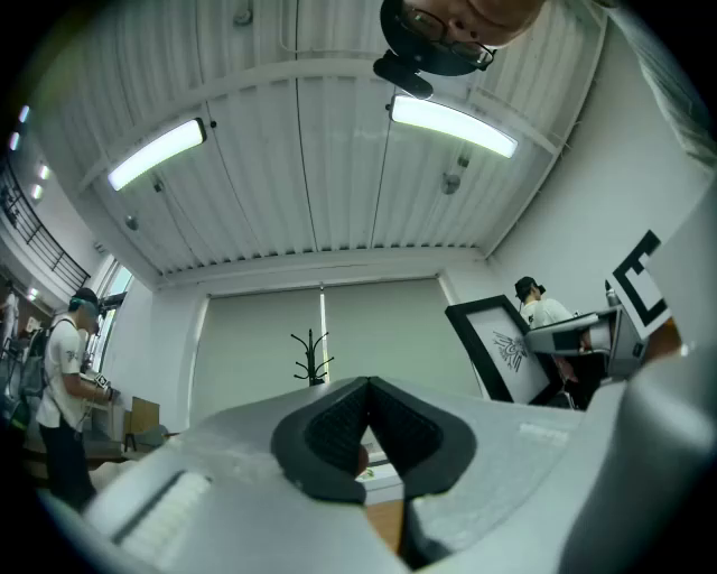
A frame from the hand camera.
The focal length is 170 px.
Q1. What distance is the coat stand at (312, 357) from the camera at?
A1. 128 centimetres

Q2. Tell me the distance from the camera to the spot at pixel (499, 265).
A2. 228 centimetres

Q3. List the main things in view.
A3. Gripper jaws, people, ceiling lights, window blinds, coat stand, black-framed picture, backpack, railing

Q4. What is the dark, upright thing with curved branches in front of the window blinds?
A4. A coat stand

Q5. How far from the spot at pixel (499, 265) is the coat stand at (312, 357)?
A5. 296 centimetres

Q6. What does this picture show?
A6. A wide fisheye view looking up from a gripper in a white room, with people in dark caps around it and lit lamps on a ribbed ceiling.

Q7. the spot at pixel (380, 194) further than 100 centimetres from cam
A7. Yes

